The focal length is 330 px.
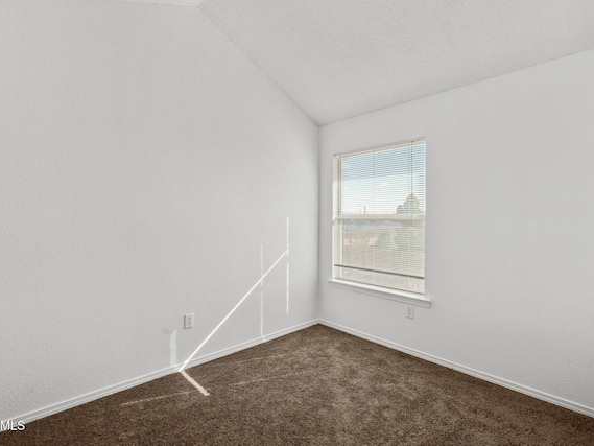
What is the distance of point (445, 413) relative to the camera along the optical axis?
6.86 feet

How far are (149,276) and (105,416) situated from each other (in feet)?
2.96

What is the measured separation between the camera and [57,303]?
2020 mm

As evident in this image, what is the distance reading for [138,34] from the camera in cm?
236

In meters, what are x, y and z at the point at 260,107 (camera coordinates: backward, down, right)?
(-3.16, -1.11, -0.35)

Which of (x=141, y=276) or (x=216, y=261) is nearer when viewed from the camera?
(x=141, y=276)

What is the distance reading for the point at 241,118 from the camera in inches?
118

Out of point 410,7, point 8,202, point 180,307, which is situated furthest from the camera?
point 180,307

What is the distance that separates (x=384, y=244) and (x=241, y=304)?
148 centimetres

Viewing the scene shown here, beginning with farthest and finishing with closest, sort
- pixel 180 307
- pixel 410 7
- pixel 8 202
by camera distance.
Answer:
pixel 180 307 > pixel 410 7 > pixel 8 202

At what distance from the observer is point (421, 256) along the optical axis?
2957 millimetres

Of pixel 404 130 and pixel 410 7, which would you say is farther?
pixel 404 130

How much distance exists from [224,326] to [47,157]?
184cm

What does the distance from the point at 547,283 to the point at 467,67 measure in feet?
5.34

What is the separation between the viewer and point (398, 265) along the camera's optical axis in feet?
10.2

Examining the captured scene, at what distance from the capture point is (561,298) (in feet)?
7.23

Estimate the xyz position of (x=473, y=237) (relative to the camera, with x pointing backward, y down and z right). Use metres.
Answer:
(-2.60, 0.11, 1.36)

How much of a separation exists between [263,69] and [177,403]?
2.89 m

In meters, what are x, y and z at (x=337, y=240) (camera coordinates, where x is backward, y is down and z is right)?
(-3.69, 0.20, 0.45)

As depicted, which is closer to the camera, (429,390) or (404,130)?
(429,390)

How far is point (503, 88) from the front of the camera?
95.7 inches

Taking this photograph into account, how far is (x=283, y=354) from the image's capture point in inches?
115

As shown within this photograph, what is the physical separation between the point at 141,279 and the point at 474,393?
8.15ft
